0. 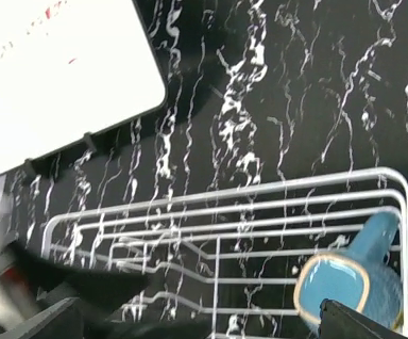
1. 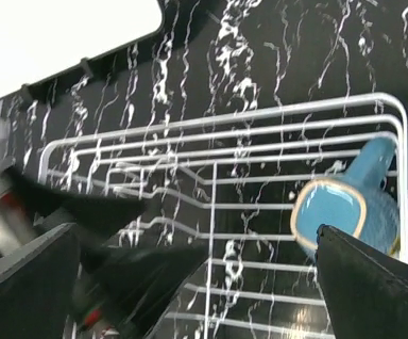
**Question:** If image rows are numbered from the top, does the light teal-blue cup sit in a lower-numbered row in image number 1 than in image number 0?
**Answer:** Yes

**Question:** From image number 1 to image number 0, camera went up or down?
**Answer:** Up

